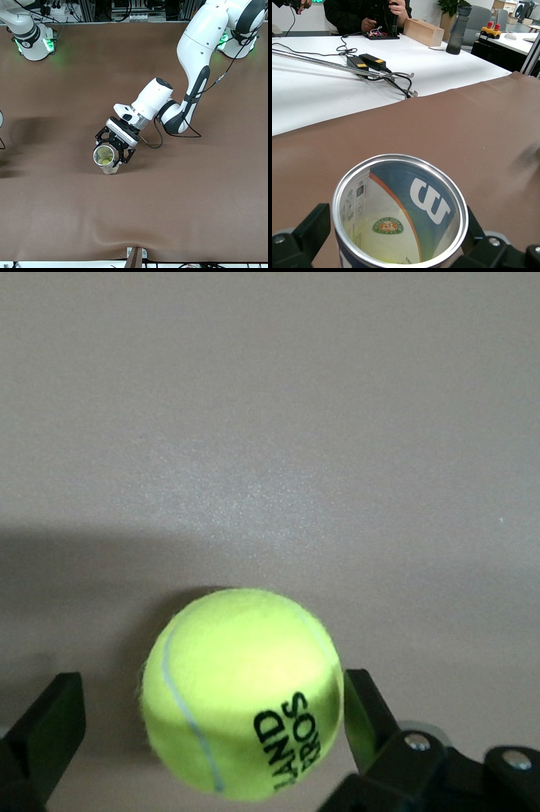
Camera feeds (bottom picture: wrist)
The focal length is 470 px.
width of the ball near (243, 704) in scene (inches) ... 2.6
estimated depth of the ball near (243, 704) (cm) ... 12.8
